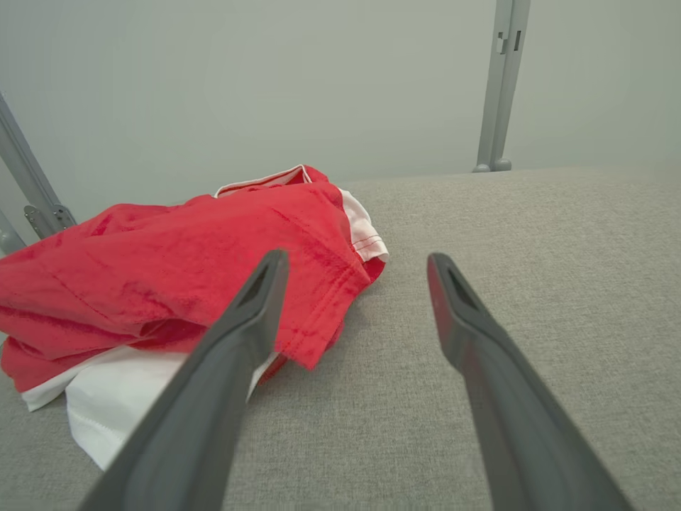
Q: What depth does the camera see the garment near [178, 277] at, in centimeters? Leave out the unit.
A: 18.6
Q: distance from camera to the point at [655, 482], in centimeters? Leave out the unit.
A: 16.0
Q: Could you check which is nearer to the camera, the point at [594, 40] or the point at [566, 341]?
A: point at [566, 341]
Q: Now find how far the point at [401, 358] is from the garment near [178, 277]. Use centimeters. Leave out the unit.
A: 14.2
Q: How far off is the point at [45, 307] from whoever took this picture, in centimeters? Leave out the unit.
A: 18.7
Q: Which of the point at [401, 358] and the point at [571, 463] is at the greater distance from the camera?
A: point at [401, 358]
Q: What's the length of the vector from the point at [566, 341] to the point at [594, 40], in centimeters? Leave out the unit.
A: 69.1
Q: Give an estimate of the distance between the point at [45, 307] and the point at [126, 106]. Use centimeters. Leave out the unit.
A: 61.4
